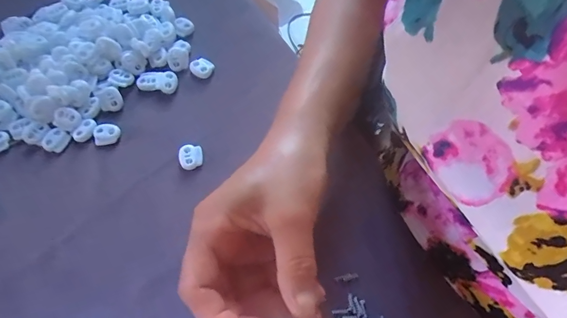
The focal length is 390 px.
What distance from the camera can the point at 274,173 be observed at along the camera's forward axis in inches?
9.22

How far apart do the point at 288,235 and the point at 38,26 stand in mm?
340

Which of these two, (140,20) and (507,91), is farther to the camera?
(140,20)

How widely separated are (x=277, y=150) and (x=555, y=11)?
0.155 meters

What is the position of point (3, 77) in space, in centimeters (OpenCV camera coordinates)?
(-25.1, -7.3, 35.0)

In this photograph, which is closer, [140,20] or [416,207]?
[416,207]

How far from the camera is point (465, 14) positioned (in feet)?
0.572

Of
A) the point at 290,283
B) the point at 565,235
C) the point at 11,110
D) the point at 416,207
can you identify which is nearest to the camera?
the point at 565,235

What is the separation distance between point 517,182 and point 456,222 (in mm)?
81

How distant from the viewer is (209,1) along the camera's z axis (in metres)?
0.765

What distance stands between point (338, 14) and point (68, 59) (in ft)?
0.802

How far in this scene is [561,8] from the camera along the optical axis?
0.149 m

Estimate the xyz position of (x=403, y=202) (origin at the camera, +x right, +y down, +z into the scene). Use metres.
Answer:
(0.089, 0.032, 0.287)

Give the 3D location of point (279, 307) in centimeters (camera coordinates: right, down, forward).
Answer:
(-0.2, 9.4, 24.4)

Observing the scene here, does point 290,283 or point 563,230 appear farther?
point 290,283

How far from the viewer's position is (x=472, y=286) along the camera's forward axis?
0.833ft

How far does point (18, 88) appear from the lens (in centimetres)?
34.7

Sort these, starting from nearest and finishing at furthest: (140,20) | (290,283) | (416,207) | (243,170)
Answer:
(290,283) → (243,170) → (416,207) → (140,20)

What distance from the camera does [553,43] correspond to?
152 millimetres

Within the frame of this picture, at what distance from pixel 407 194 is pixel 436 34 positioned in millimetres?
133

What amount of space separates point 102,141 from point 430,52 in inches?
10.74

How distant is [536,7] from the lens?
0.518 ft

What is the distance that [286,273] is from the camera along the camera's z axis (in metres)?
0.210
